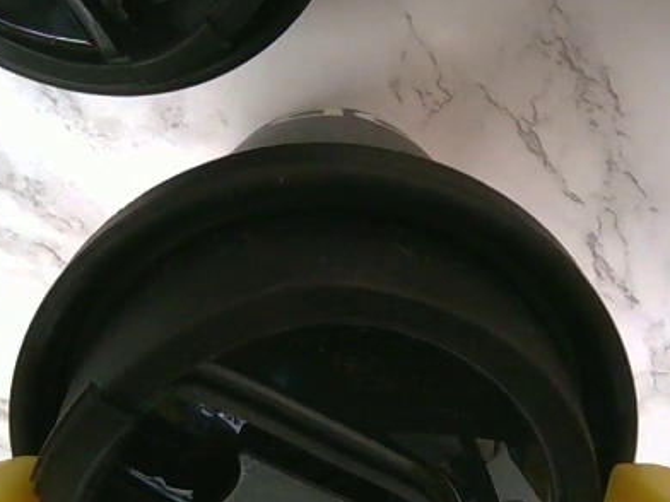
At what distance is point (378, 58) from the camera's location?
18.0 cm

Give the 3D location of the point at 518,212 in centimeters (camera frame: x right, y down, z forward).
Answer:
(2.4, -0.5, 8.8)

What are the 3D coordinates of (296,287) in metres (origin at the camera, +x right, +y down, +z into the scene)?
(-0.004, 0.004, 0.073)

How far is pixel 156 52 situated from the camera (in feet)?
0.363

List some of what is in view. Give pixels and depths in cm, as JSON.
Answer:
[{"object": "lidded black cup", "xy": [327, 383], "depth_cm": 8.0}]

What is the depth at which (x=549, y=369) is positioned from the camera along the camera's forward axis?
0.080 m

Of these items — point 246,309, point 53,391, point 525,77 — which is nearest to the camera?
point 246,309

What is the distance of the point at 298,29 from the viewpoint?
0.178 m

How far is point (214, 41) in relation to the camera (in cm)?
11.0

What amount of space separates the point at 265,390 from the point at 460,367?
0.023 metres

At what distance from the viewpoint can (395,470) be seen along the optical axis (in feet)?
0.270

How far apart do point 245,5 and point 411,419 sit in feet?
0.229

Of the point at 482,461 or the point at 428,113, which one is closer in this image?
the point at 482,461

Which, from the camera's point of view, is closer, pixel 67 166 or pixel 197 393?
pixel 197 393

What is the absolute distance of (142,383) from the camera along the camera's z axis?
0.250 feet

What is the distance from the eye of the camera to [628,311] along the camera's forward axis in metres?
0.210

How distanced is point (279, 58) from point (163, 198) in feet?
0.350
